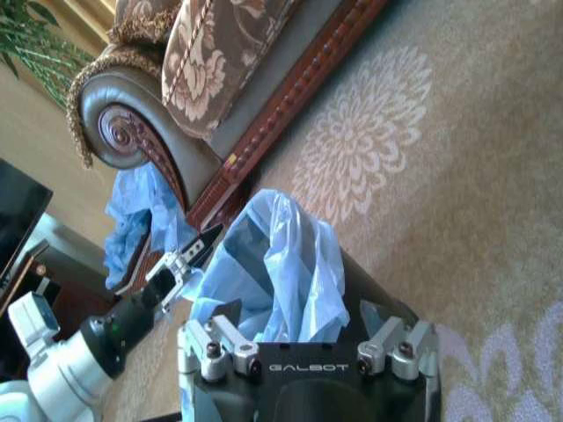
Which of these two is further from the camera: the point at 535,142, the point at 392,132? The point at 392,132.
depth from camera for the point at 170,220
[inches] 51.1 inches.
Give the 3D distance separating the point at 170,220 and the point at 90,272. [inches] 51.8 inches.
